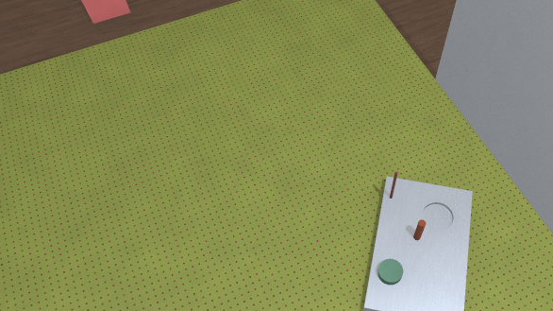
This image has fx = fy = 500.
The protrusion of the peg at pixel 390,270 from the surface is 1.1cm.
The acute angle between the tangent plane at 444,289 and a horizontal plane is 0°.
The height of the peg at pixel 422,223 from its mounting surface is 4.5cm.
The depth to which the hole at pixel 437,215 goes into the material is 0.5cm.
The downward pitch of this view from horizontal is 56°.
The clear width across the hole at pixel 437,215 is 4.5cm.
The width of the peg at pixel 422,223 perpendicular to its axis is 1.0cm.
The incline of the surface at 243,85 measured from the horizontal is 0°.
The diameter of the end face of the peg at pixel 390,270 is 3.3cm.
